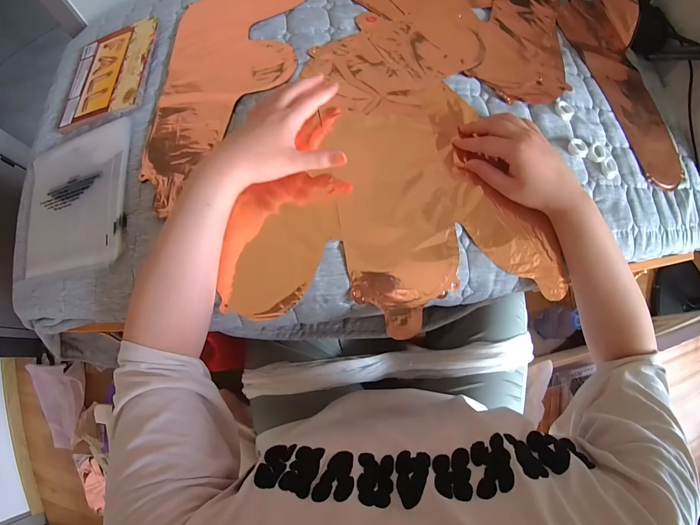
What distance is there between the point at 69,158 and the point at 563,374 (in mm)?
1004

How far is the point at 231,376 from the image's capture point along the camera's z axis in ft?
2.06

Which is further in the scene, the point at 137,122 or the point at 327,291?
the point at 137,122

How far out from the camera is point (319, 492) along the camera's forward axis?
0.26 metres

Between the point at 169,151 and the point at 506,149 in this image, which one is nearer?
the point at 506,149

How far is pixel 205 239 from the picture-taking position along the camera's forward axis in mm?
336

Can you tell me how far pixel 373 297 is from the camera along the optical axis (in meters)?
0.39

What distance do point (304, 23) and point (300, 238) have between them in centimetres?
33.2

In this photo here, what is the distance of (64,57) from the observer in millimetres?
452

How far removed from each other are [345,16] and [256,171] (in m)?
0.31

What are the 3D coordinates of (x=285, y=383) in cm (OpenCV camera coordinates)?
(-10.3, 19.5, 55.2)

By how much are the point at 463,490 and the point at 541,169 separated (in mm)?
317

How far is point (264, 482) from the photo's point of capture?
0.867 feet

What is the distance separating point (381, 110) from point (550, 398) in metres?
0.67

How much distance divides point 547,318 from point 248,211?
97.4cm

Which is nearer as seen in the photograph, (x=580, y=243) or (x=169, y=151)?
(x=580, y=243)

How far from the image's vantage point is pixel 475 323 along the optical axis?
0.56 metres

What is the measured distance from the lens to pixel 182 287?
0.34 meters

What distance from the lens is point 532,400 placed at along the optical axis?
2.109ft

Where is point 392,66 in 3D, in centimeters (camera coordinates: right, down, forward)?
(5.9, -25.9, 42.4)

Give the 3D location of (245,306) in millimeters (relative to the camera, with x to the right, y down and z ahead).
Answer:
(-112, 47, 375)
